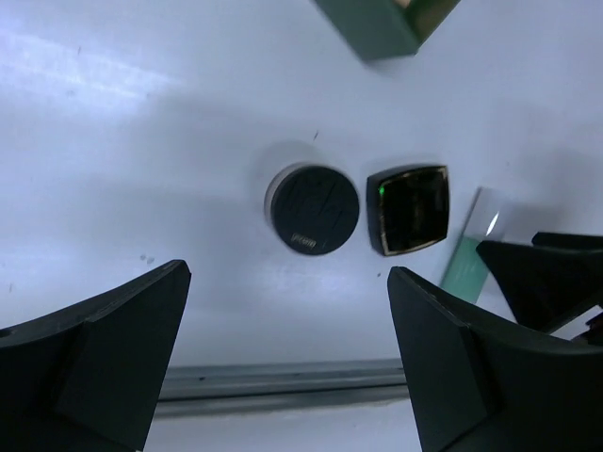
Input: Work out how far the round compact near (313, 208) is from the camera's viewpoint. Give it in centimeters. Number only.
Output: 24.3
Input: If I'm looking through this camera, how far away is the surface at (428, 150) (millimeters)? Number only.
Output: 293
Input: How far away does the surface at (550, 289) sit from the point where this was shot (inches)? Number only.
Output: 9.6
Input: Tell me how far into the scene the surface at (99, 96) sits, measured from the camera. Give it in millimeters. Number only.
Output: 207
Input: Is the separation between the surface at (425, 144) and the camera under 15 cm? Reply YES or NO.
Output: NO
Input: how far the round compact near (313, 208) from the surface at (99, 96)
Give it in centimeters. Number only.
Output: 14.1
